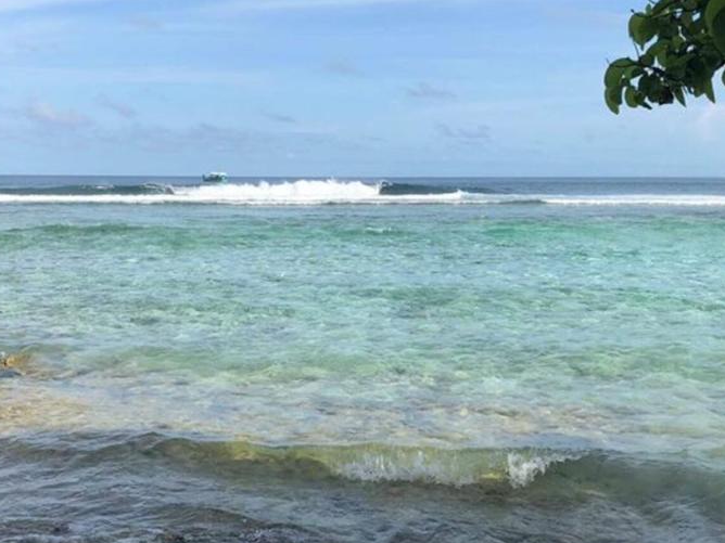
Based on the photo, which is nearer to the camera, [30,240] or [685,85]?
[685,85]

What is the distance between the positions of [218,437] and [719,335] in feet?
27.9

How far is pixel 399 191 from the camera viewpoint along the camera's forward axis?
64822 millimetres

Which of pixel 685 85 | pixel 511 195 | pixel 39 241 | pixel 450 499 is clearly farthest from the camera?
pixel 511 195

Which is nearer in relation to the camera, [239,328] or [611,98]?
[611,98]

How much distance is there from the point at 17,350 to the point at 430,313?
6.82m

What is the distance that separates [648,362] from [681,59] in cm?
913

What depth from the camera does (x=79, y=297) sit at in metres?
17.2

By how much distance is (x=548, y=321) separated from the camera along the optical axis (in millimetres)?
14515

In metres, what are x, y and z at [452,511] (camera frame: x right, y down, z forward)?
(0.66, 1.77, 6.53)

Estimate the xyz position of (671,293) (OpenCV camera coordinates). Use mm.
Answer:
(6122, 438, 17785)

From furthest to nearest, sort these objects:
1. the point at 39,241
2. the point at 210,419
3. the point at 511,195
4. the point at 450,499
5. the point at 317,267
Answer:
the point at 511,195
the point at 39,241
the point at 317,267
the point at 210,419
the point at 450,499

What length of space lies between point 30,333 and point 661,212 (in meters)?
39.3

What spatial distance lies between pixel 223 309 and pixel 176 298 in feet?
5.91

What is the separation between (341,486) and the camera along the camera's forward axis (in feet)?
23.2

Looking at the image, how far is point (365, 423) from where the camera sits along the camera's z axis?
8.78 m

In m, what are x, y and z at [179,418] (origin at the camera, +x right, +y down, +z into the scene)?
(-1.85, 1.49, 8.85)

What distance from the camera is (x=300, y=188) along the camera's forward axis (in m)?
64.6

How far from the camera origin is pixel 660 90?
3.08 meters

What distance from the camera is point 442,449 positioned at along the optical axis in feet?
25.9

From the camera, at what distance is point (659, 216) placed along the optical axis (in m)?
43.8

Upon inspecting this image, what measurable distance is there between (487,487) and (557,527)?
2.70 feet

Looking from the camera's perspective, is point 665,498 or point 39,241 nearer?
point 665,498
